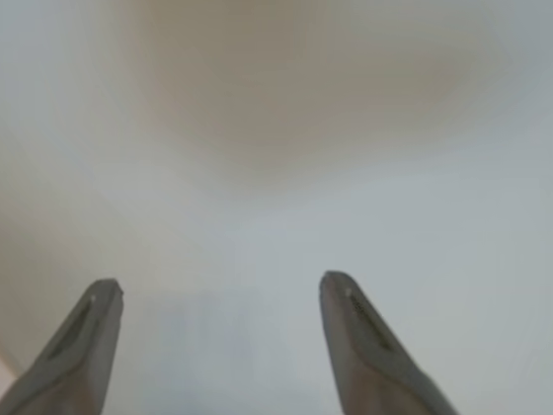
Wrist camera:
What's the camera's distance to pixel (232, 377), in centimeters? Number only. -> 29.7
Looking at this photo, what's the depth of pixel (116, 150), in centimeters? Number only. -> 17.8
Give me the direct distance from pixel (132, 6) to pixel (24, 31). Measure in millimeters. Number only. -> 35
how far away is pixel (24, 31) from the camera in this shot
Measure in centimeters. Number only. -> 14.5
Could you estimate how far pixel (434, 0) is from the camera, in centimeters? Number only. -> 15.7
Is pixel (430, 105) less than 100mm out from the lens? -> no
